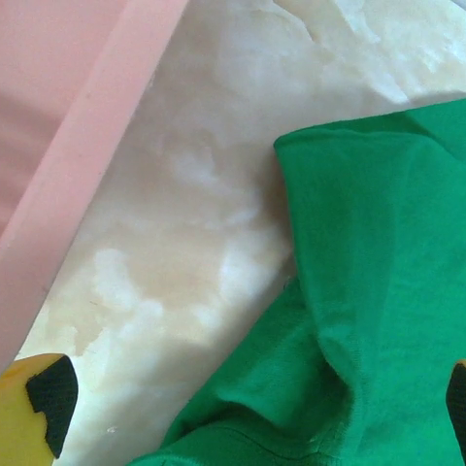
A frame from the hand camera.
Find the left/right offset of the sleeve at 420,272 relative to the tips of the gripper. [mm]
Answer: Just about 76 mm to the right.
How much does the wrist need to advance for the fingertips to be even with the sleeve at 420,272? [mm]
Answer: 88 mm from the fingertips.
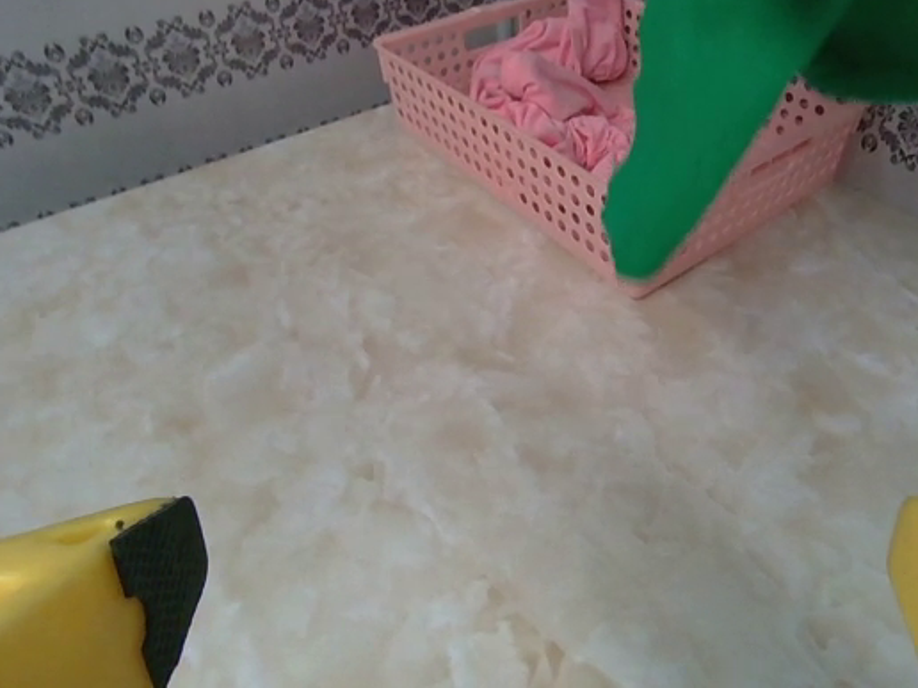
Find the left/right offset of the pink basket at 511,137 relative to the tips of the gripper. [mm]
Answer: Just about 23 mm to the left.
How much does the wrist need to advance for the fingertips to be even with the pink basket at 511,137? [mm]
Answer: 425 mm from the fingertips.
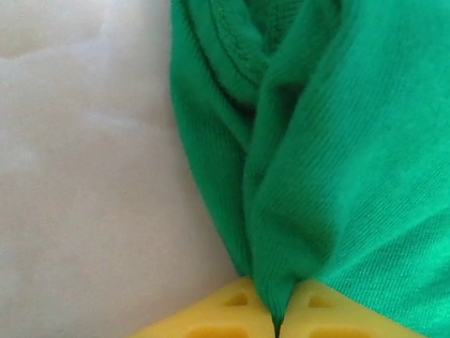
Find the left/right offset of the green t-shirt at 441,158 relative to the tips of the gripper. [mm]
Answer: Just about 40 mm to the right.
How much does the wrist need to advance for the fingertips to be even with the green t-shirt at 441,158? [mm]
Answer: 24 mm from the fingertips.
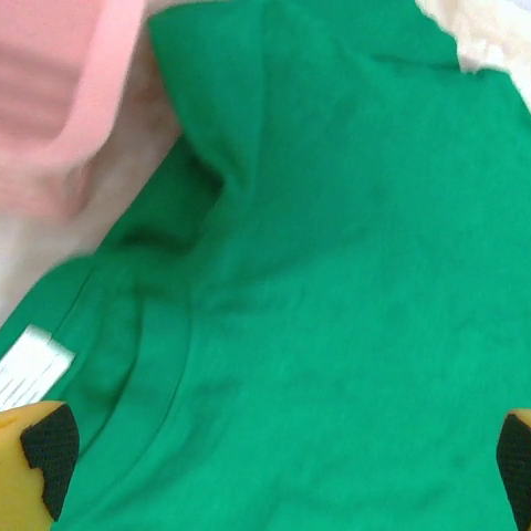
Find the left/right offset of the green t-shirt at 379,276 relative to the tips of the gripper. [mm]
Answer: Just about 49 mm to the right.
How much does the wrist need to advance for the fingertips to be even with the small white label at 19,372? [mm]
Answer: 62 mm from the fingertips.
